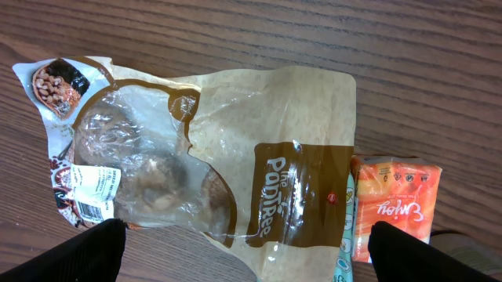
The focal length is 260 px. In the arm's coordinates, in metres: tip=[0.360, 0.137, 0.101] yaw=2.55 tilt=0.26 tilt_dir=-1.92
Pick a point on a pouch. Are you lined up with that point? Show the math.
Pouch: at (227, 149)
Spot straight below the gripper: (255, 180)
Gap right in the image ~ -0.018 m
Gap up in the image ~ 0.017 m
Image right, in the arm's axes = (cos(yaw), sin(yaw)) = (cos(2.55), sin(2.55)) = (-0.830, 0.558)
Image up, in the arm's axes = (-sin(yaw), cos(yaw)) = (-0.558, -0.830)
Move = gap right * image right + gap up * image up = -0.018 * (-0.830, 0.558) + 0.017 * (-0.558, -0.830) = (0.005, -0.024) m
Goal = tip + move = (0.360, 0.137) + (0.005, -0.024) = (0.365, 0.113) m
Length of the move = sqrt(0.005**2 + (-0.024)**2) = 0.025 m
Lined up (within 0.02 m)? 0.025 >= 0.02, so no
